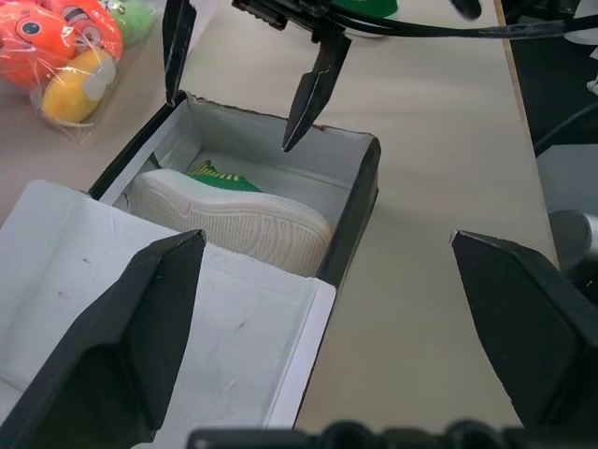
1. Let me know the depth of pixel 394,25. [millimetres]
220 millimetres
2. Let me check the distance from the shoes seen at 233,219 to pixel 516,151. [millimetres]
260 millimetres
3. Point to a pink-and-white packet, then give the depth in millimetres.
not in view
